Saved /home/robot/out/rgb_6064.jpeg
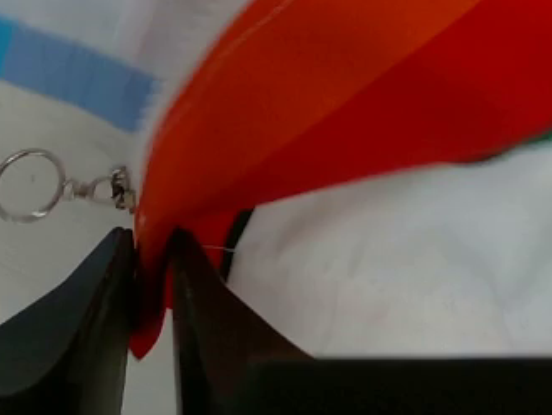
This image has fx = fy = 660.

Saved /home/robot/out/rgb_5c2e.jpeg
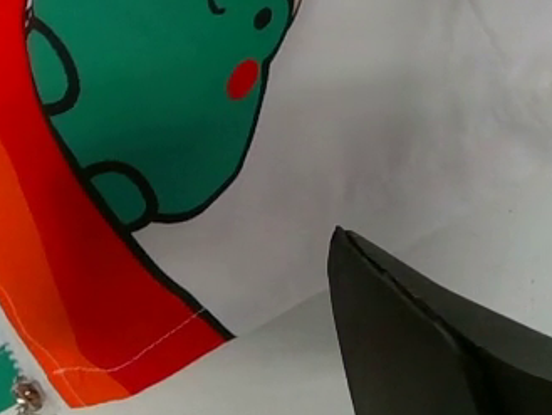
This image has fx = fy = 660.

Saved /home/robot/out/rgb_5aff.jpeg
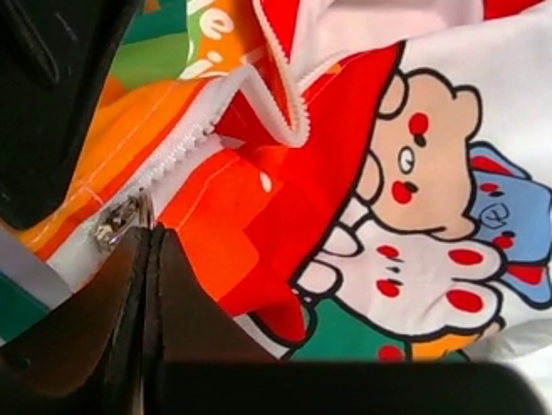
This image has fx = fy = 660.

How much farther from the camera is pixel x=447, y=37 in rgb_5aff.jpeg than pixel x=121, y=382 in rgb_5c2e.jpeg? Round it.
12 cm
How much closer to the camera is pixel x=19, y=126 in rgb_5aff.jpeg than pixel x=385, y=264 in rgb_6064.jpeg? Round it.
14 cm
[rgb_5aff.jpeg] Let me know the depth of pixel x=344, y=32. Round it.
36 cm
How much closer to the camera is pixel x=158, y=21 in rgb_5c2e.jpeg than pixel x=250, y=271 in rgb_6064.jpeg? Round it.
10 cm
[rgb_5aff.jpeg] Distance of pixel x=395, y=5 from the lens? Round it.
37 cm
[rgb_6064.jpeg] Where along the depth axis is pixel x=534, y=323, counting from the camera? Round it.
27 cm
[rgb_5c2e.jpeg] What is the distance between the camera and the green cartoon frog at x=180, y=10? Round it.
16 cm
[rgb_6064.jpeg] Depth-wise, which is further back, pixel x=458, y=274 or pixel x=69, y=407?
pixel x=458, y=274
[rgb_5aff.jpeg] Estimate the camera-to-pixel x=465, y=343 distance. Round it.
28 cm
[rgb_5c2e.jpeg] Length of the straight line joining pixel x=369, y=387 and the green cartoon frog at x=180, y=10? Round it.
10 cm
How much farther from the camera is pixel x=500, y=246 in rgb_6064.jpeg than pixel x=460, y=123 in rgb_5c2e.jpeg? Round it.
6 cm
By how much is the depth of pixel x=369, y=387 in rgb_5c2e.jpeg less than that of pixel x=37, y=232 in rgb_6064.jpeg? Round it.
12 cm
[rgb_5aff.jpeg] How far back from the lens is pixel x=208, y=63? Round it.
31 cm
